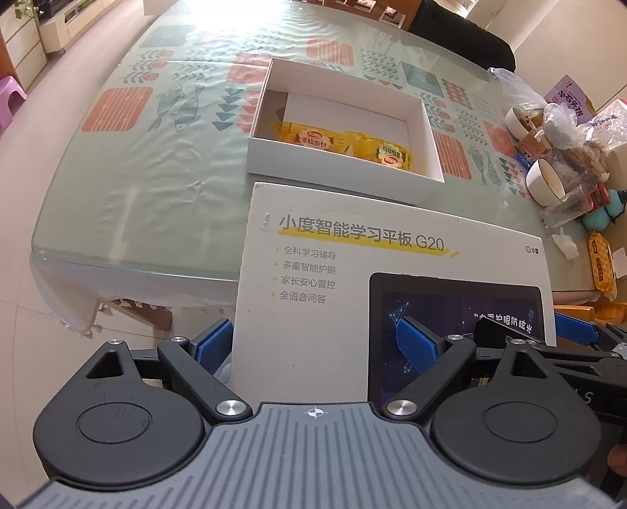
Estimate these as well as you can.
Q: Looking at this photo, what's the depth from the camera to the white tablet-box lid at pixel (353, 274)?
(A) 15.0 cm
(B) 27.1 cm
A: A
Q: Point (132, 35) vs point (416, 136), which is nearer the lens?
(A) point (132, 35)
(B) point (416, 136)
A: B
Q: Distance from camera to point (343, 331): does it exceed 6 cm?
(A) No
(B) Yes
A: B
